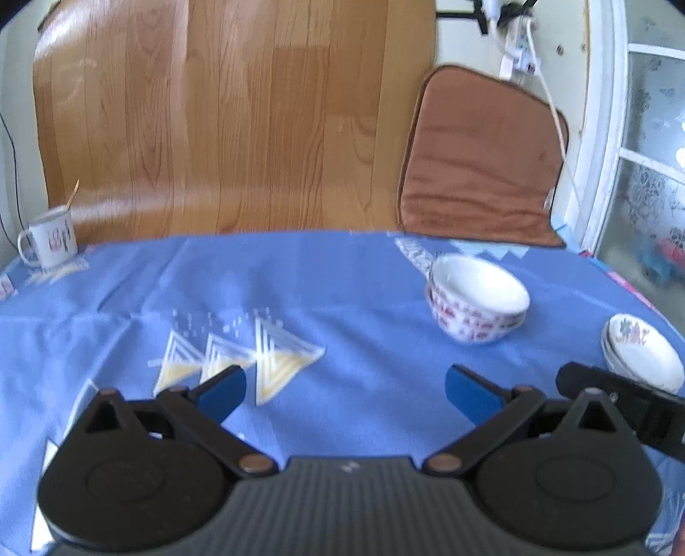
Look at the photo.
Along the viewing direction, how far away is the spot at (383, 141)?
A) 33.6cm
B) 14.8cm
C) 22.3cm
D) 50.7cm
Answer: D
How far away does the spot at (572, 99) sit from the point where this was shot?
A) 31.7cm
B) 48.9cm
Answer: B
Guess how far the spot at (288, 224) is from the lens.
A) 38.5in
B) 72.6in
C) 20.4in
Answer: C
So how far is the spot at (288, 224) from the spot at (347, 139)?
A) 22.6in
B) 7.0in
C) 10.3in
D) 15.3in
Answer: B
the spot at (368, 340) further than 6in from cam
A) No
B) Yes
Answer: B
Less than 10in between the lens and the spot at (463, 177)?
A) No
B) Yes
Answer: A
